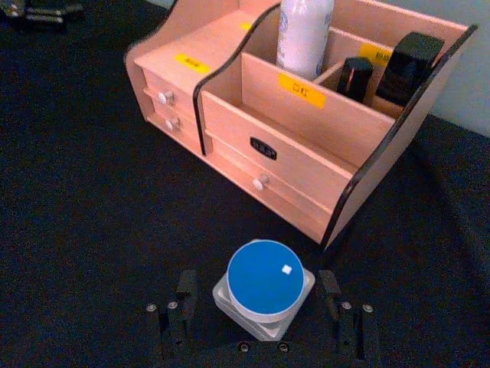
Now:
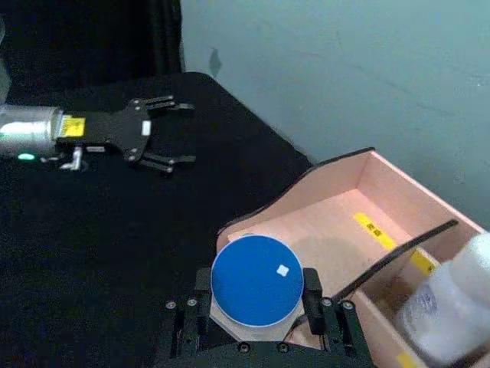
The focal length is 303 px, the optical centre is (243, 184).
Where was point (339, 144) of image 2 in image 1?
out of view
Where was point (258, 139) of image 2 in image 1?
[152, 18]
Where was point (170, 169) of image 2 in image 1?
[60, 20]
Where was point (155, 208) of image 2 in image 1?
[68, 90]
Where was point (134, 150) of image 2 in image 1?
[14, 7]
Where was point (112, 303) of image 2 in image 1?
[54, 159]
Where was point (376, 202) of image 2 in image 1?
[256, 13]
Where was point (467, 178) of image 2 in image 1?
out of view
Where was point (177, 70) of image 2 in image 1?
out of view
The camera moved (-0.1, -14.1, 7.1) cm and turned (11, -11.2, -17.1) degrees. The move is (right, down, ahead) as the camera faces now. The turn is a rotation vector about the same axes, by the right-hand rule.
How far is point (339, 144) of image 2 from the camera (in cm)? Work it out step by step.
Match in image 1: out of view, so can't triangulate
Depth ≈ 47.8 cm
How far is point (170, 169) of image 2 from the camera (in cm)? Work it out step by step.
Match in image 1: (60, 20)
Lens distortion: small
With the camera's turn undone = (60, 20) rotated by (-11, 11.2, 17.1) degrees = (182, 67)
Shift in y = 67 − 169 = -102 px
Pixels from centre = 67 − 184 = -117 px
Depth = (focal length × move down − pixels from centre × move ahead) / shift = (303 × (-14.1) − (-117) × 7.1) / (-102) = (-4272.3 − (-830.7)) / (-102) = -3441.6 / (-102) = 33.7 cm
